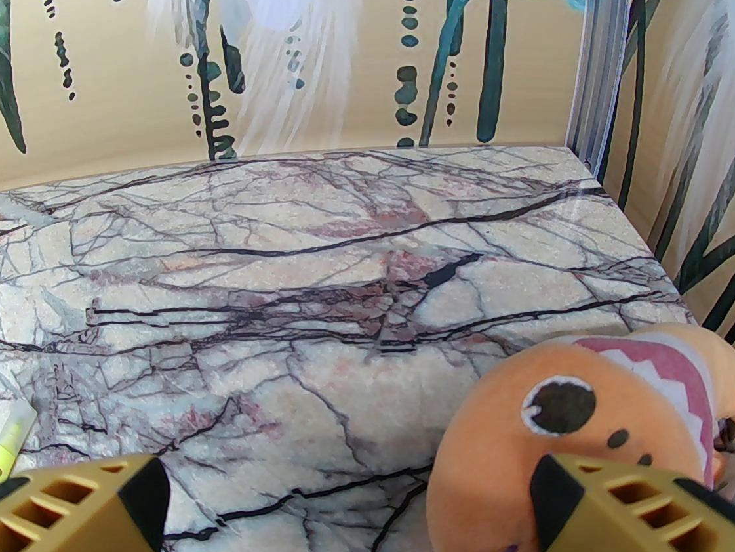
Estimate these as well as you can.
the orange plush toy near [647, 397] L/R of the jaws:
right
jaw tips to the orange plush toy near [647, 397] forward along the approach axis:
1.3 centimeters
